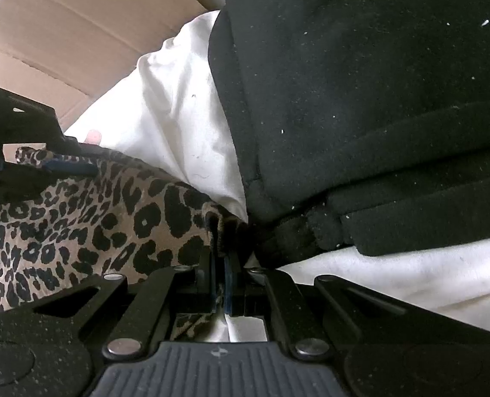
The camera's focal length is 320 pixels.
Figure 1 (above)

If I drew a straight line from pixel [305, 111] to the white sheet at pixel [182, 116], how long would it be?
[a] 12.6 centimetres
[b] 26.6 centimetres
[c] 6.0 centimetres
a
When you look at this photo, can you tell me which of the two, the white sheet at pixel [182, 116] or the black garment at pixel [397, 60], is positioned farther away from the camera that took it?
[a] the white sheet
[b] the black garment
a
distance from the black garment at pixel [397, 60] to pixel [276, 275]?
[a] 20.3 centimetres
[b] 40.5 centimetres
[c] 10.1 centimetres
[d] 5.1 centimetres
c
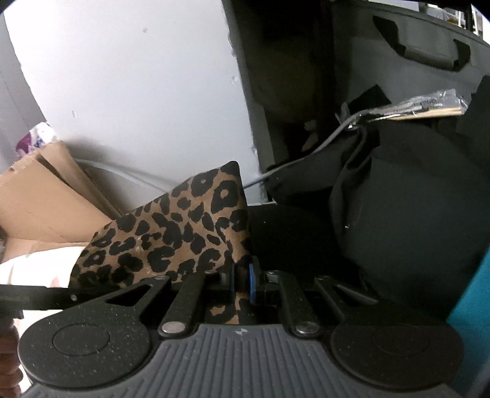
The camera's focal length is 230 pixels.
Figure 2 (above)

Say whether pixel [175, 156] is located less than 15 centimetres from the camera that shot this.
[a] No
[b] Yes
a
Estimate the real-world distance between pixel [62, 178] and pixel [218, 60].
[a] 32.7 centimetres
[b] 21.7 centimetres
b
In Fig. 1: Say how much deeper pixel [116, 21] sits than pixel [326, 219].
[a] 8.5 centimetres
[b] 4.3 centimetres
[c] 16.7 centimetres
c
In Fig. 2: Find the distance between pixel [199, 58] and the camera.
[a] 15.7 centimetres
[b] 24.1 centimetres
a
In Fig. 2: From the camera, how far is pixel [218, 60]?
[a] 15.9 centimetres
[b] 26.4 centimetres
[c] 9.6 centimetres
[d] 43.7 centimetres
a
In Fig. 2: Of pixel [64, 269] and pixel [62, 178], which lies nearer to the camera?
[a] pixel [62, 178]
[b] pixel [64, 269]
a
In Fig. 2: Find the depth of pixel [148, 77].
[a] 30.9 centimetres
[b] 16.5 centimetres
b
